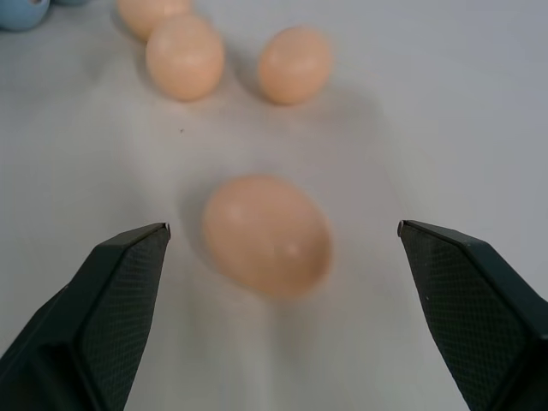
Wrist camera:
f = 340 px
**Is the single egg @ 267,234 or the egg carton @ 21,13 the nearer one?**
the single egg

